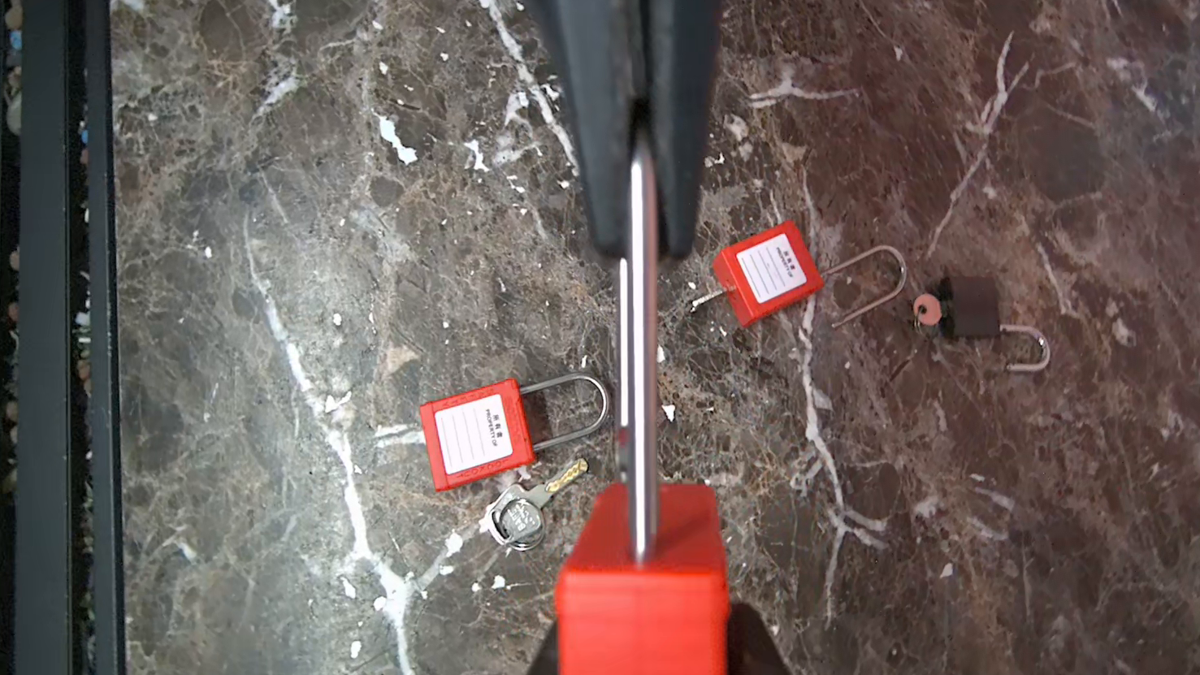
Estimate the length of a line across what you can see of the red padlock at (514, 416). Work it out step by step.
True span: about 3.8 cm
Opposite edges: (504, 381), (528, 464)
Span in pixels = sqrt((528 - 504)^2 + (464 - 381)^2) = 86 px
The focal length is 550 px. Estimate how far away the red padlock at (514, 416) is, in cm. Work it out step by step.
Distance from the camera = focal length * true span / span in pixels = 550 * 3.8 / 86 = 24.3 cm
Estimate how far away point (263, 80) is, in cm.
30.0
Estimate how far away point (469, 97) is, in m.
0.312
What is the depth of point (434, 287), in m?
0.287
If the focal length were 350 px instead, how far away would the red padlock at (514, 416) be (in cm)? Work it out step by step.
Distance from the camera = focal length * true span / span in pixels = 350 * 3.8 / 86 = 15.5 cm
